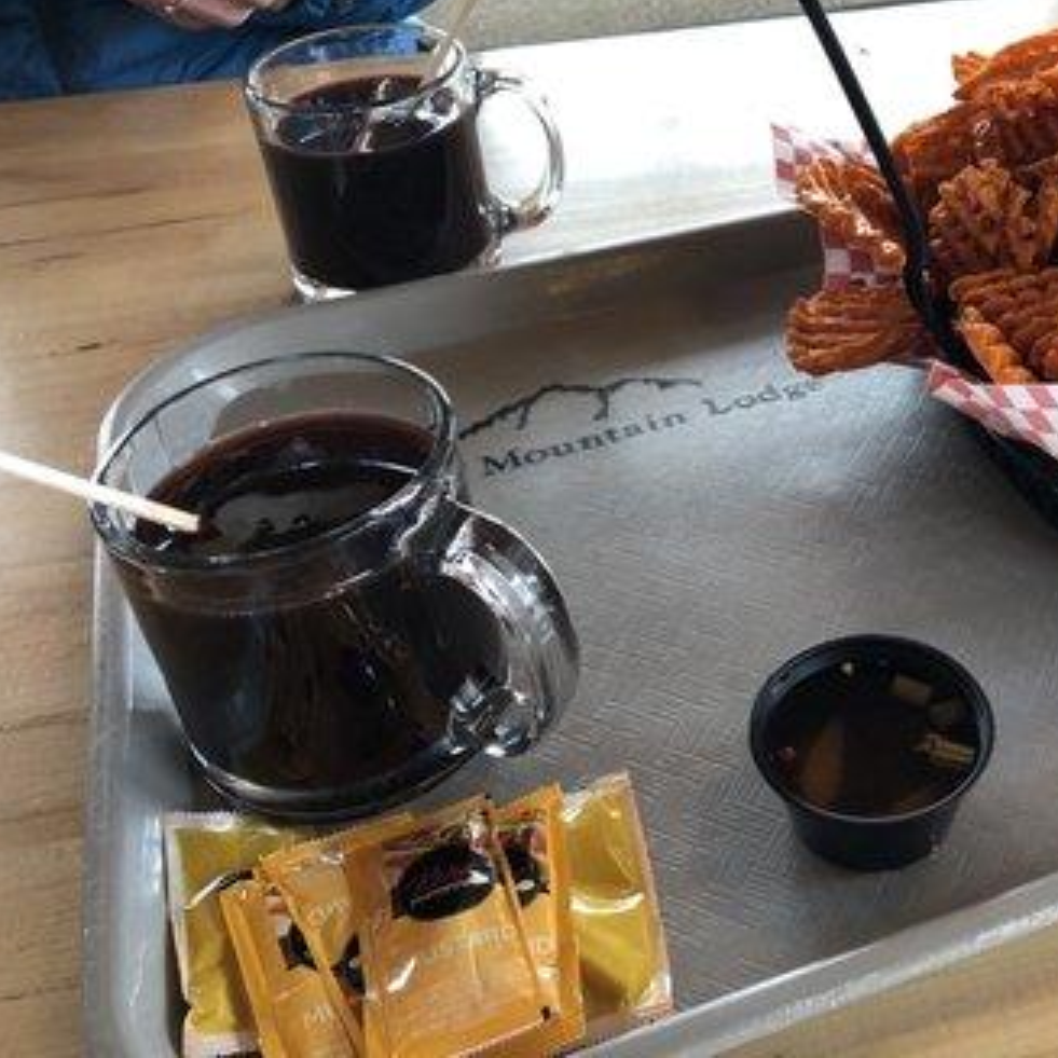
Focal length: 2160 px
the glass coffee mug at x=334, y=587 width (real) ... 8.8 cm
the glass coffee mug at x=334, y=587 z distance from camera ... 52.5 cm
